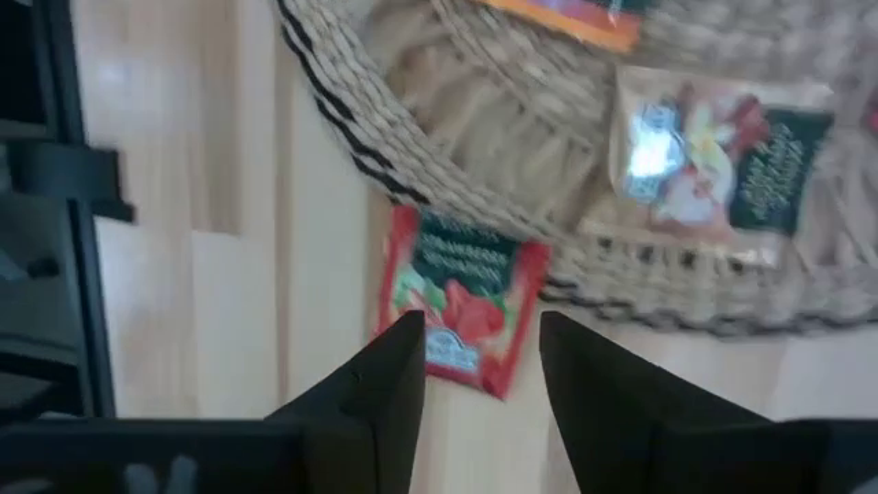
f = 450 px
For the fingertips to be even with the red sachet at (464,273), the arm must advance 7.5 centimeters.
